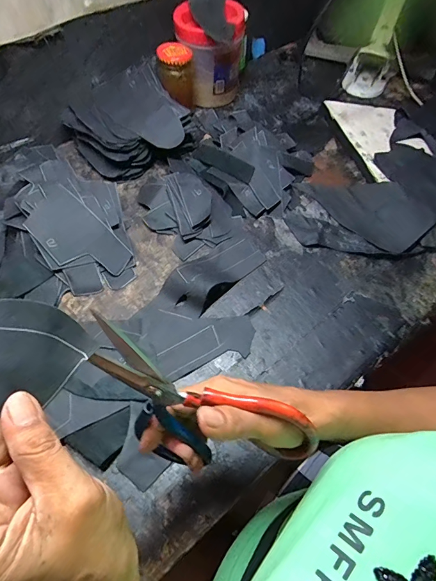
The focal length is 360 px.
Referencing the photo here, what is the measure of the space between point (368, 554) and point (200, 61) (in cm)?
71.9

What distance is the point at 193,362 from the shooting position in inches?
17.17

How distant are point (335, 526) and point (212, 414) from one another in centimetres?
10.9

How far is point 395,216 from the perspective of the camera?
561mm

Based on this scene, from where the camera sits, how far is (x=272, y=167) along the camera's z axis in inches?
22.97

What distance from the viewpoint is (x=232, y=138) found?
0.62 meters

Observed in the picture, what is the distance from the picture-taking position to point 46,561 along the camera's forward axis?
151 mm

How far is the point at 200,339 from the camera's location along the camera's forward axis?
45.0cm

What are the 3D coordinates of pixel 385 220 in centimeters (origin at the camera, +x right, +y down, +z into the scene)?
(26.1, -10.9, 56.4)

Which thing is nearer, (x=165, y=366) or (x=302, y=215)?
(x=165, y=366)

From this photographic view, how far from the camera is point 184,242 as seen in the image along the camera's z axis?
53.4 centimetres

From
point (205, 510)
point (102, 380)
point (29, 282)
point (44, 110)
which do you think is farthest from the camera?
point (44, 110)

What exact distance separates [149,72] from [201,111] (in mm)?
118

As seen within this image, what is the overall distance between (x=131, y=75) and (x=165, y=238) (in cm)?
32.3

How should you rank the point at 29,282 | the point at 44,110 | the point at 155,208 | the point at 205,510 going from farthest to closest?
the point at 44,110, the point at 155,208, the point at 29,282, the point at 205,510

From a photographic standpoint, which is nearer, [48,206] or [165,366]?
[165,366]

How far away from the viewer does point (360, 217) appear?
0.57 m

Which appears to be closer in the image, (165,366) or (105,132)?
(165,366)

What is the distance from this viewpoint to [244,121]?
65.9 cm

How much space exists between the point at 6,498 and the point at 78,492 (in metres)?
0.04

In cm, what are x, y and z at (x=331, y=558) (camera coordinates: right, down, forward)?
(6.8, 15.9, 21.1)

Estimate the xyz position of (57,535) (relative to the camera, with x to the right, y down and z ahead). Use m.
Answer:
(-0.070, 0.106, 0.156)

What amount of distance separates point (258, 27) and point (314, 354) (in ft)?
2.49
